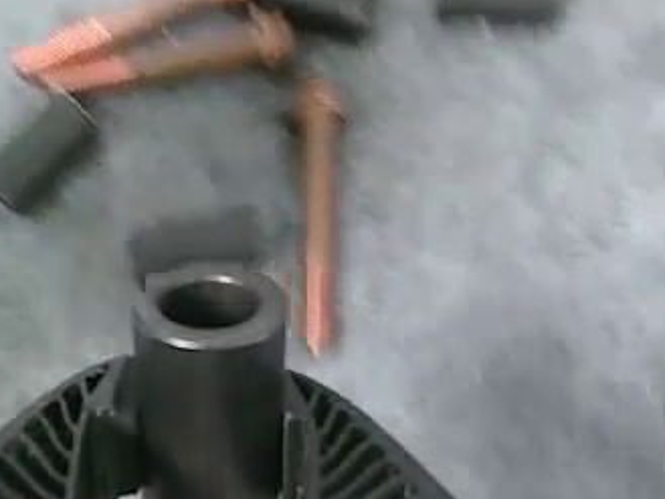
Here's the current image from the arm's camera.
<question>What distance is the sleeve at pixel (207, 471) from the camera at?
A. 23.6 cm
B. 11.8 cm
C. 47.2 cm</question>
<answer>B</answer>
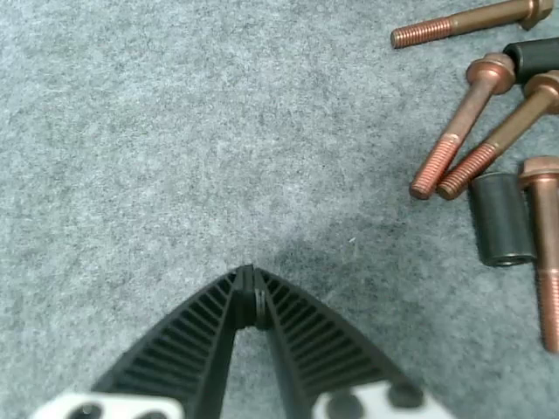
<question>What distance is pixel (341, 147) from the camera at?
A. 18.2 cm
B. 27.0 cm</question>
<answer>A</answer>
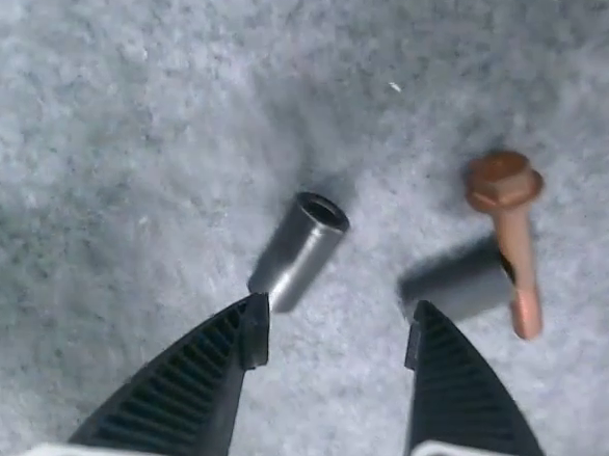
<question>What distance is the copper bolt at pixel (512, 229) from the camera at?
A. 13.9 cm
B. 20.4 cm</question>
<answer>A</answer>
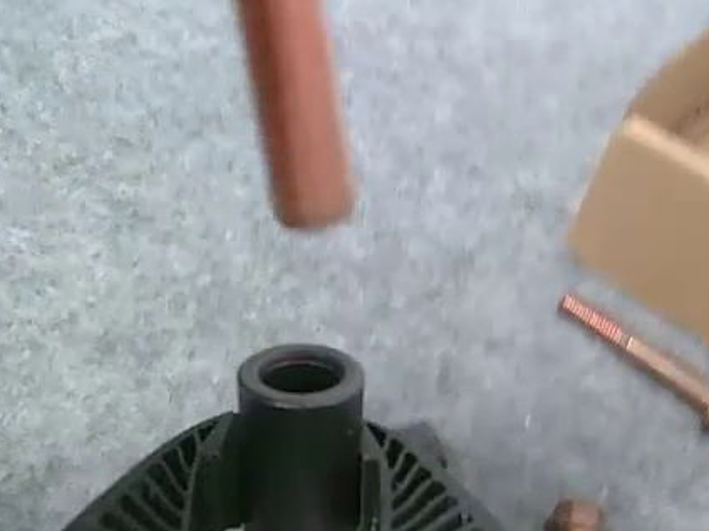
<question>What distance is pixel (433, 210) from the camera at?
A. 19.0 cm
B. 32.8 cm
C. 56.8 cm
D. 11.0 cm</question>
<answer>B</answer>
